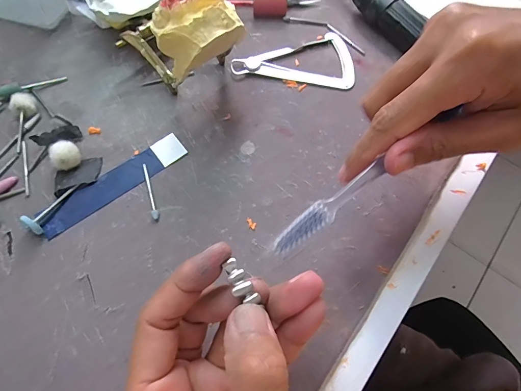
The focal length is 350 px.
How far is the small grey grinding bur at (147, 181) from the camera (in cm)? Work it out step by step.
Edges: (142, 164), (157, 221)
Physical span ~ 3.9 cm
Apparent span = sqrt((157 - 142)**2 + (221 - 164)**2) = 59 px
Depth = focal length * physical span / apparent span = 350 * 3.9 / 59 = 23.1 cm
